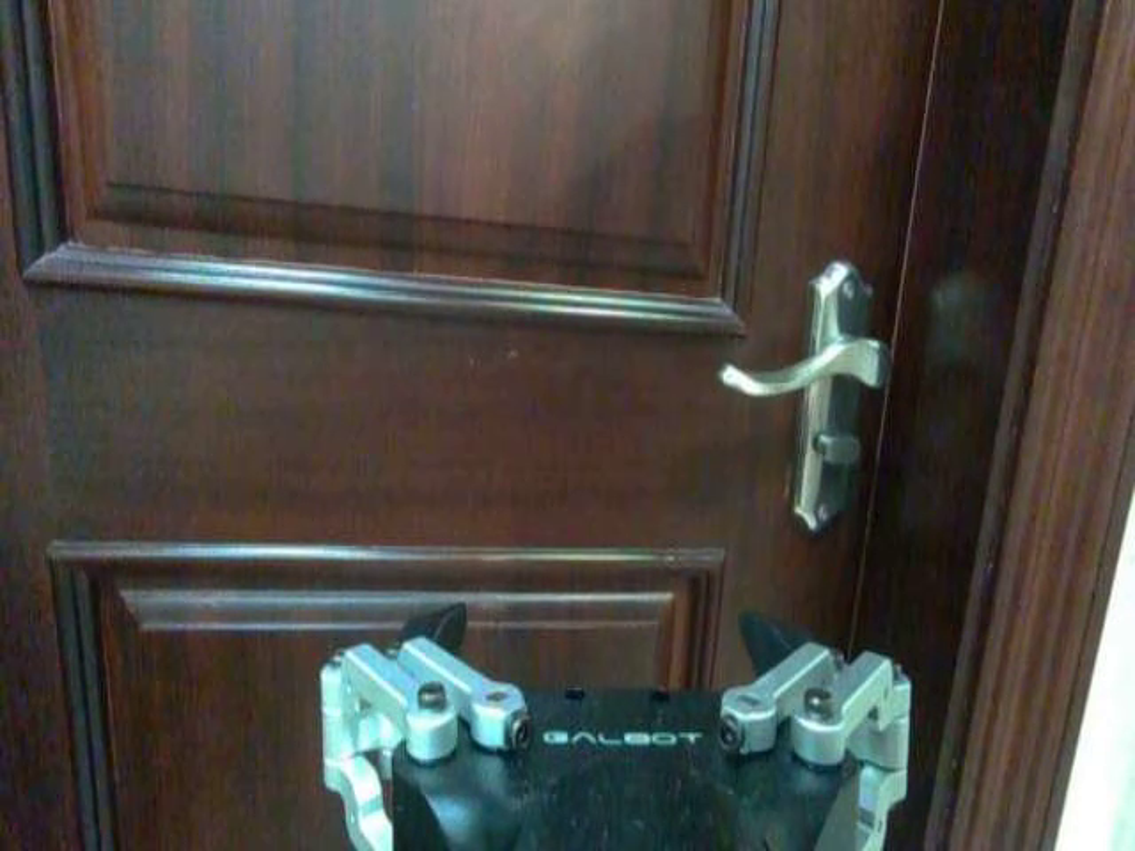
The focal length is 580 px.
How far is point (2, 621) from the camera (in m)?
0.39
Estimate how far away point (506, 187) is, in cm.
38.3
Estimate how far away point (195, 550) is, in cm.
39.6
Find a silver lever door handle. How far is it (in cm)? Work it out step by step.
Position in the image: (861, 359)
Endpoints: (720, 375), (888, 361)
Span in the image = sqrt((888 - 720)^2 + (375 - 361)^2) = 169 px
Real span ≈ 11.6 cm
Depth = focal length * real span / span in the image = 580 * 11.6 / 169 = 39.8 cm
